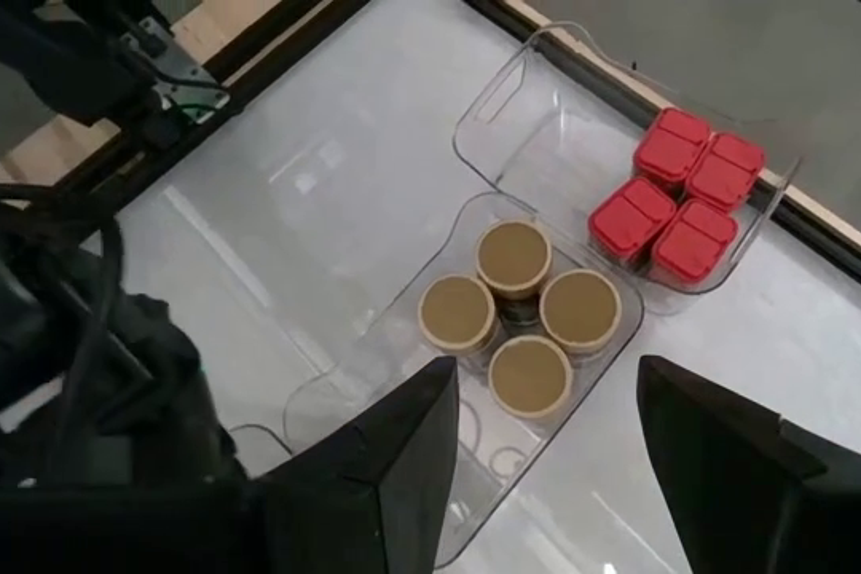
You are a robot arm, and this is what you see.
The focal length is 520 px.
- Along the approach axis, how far is the smaller tray at (504,440) ahead of the jaws in centimeters?
= 28.8
- What is the two-direction offset between the gripper axis and the smaller tray at (504,440) in centimeters?
= 1.0 to the left, 23.5 down
